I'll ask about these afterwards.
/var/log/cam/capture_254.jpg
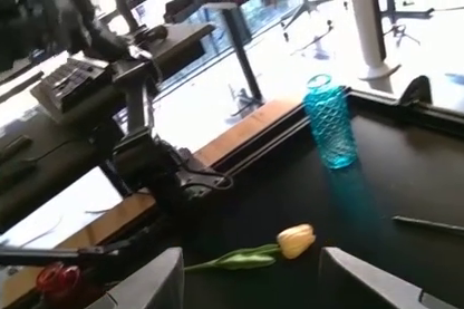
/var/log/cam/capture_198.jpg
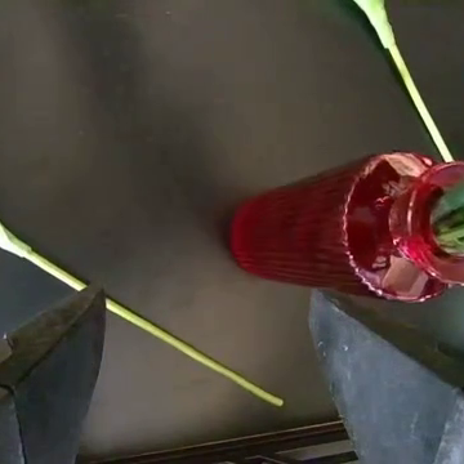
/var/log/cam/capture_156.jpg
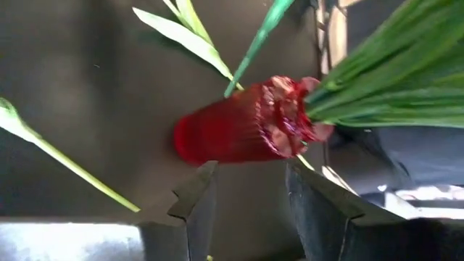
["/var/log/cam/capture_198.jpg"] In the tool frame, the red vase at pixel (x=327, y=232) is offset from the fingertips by 1.8 inches to the right, 0.2 inches up and 1.8 inches forward.
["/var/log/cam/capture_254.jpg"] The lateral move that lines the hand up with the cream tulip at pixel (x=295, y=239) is 3.0 inches to the right.
